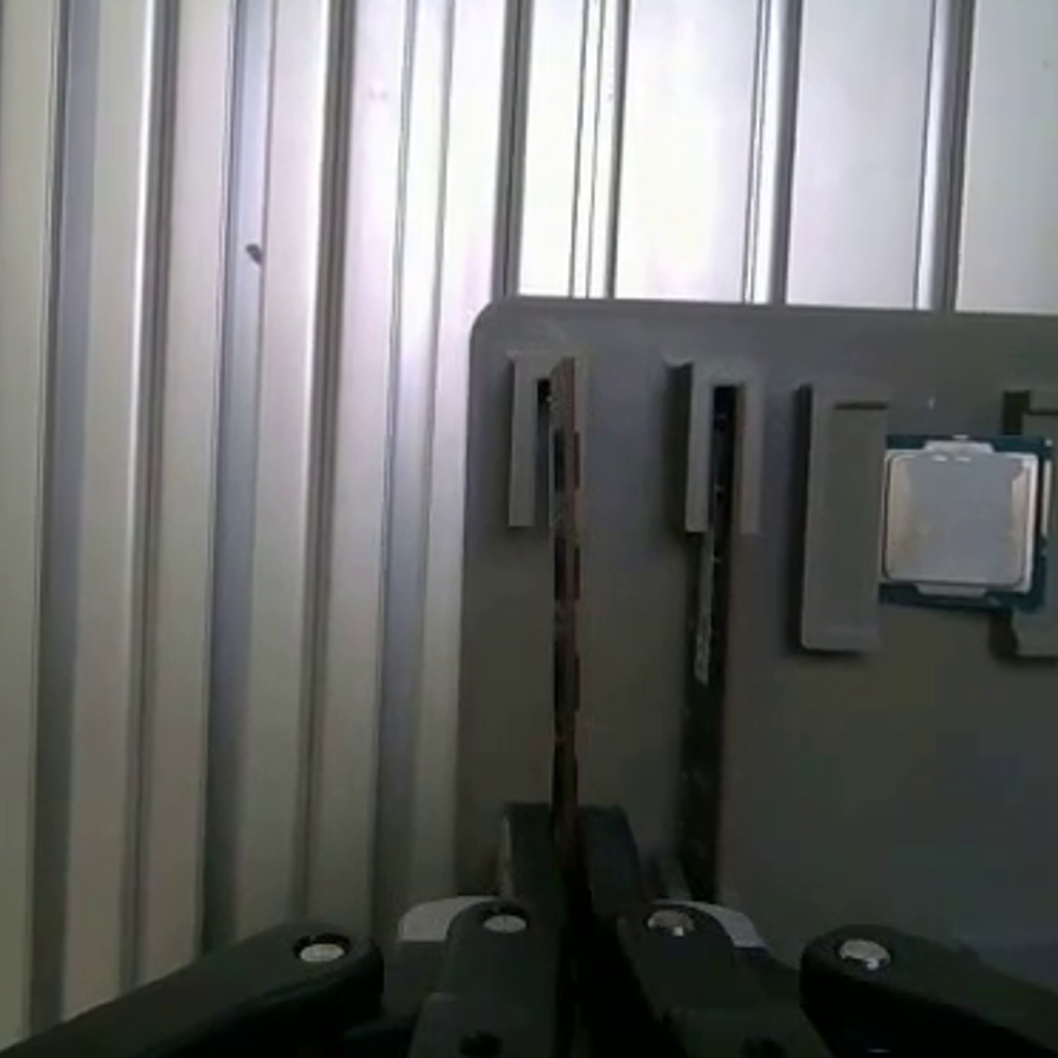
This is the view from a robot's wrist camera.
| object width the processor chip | 3 cm |
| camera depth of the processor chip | 24 cm |
